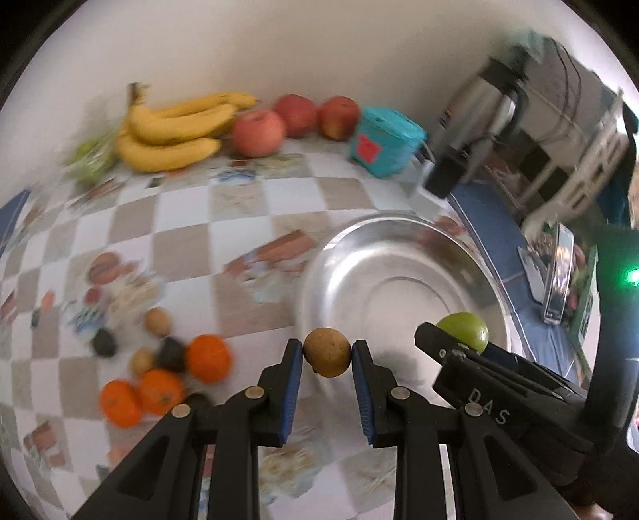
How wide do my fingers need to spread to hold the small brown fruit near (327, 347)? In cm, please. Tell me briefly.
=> 2.2 cm wide.
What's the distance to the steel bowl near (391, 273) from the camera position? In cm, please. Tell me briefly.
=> Close to 25.4 cm.
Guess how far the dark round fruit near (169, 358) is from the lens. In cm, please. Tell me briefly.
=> Roughly 15.2 cm.
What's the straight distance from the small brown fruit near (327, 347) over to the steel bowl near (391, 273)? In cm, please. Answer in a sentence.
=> The distance is about 16.1 cm.
